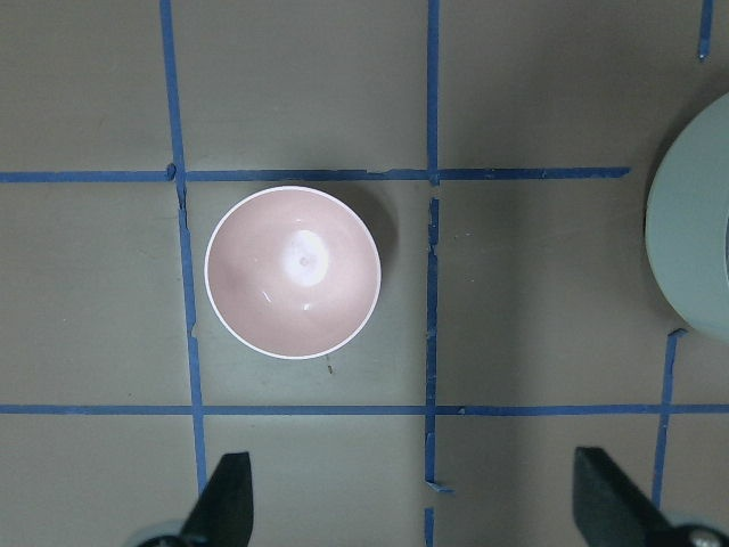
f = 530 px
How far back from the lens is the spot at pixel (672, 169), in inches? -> The camera is 18.4 inches from the spot at pixel (672, 169).
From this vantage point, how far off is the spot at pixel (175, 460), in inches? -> 21.9 inches or so.
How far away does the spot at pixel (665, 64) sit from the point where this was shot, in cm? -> About 47.6 centimeters.
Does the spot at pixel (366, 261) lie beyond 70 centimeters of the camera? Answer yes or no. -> No.
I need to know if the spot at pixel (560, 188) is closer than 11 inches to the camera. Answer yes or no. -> No.
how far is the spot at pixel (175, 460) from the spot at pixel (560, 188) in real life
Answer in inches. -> Just about 18.8 inches.
